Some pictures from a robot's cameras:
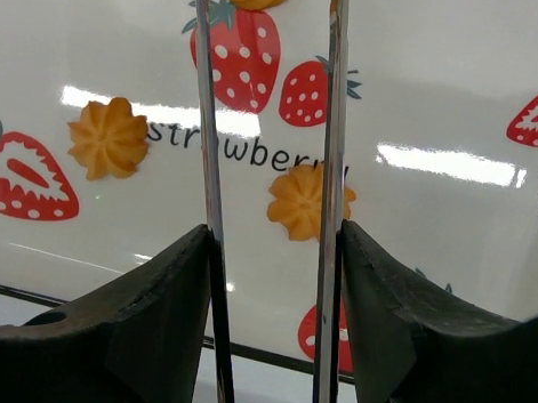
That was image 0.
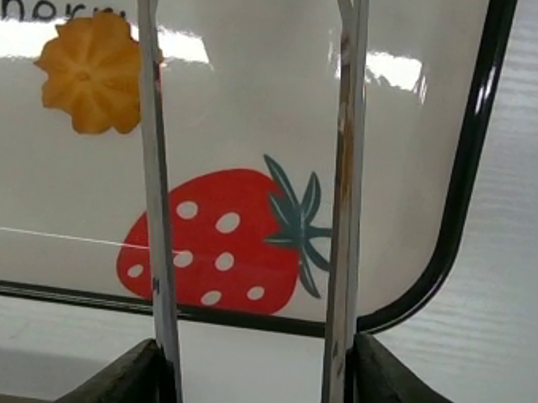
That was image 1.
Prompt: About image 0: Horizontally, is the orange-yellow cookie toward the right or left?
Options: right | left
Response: left

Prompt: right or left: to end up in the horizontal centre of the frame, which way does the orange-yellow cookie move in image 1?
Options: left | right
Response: right

